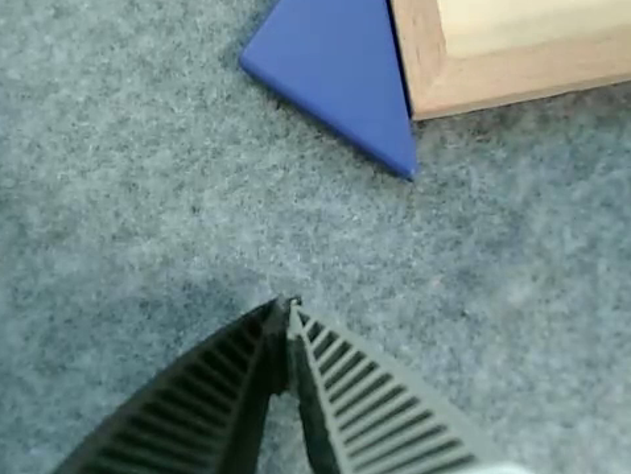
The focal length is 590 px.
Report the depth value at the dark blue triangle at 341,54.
Looks like 12.7cm.
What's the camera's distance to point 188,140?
It's 13.8cm away.
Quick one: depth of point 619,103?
Maybe 12.9cm.
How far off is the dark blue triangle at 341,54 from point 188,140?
Best guess: 4.0cm.
